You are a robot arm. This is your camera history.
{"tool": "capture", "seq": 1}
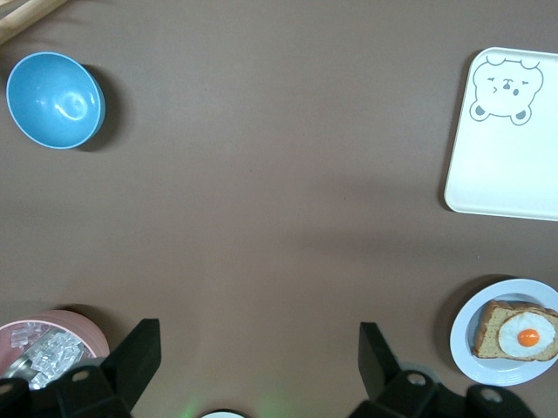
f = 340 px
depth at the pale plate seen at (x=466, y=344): 0.623 m.
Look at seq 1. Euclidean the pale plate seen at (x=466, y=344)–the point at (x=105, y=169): 0.716 m.
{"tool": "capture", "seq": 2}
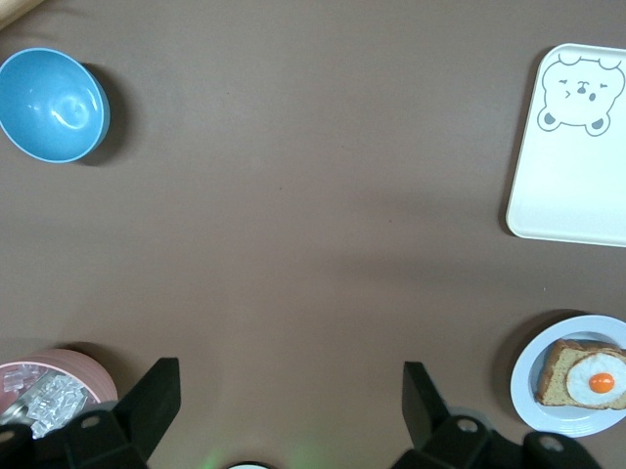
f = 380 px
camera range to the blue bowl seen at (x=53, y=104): 0.500 m.
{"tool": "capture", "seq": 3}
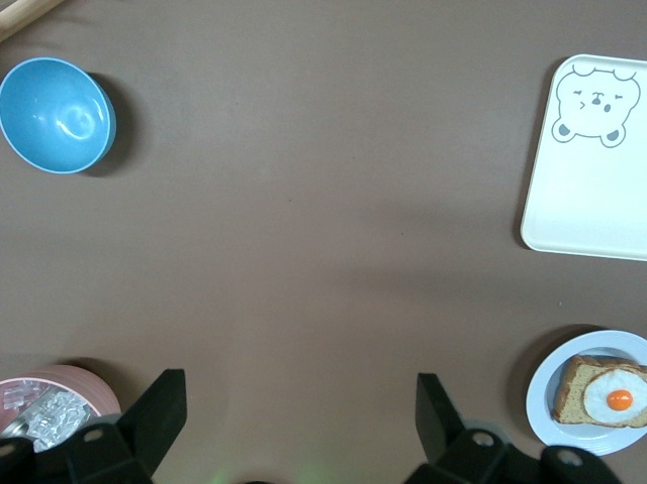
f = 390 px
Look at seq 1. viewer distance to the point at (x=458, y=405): 0.100 m.
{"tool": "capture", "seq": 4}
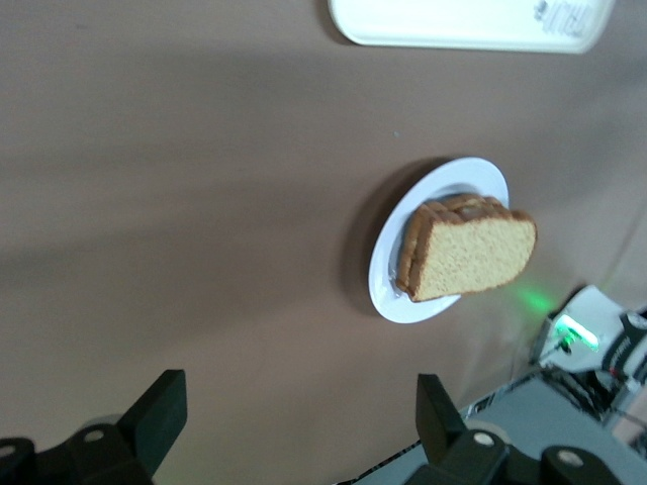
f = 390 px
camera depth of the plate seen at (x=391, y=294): 0.465 m.
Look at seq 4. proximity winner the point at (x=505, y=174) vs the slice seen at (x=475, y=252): The slice seen at (x=475, y=252).
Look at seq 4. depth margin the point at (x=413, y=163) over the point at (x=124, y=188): 0.139 m.
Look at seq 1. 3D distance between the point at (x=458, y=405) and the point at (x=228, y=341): 0.589 m.
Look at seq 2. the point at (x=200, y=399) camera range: 0.624 m.
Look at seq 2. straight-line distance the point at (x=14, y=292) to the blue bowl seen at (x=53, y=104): 0.294 m.
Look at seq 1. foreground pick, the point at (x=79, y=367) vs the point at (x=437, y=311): The point at (x=79, y=367).
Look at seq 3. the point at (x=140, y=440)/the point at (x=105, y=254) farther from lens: The point at (x=105, y=254).
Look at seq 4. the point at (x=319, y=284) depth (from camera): 0.435 m.
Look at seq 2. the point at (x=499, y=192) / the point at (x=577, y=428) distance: 0.420 m.
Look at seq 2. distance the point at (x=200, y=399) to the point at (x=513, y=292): 0.534 m.
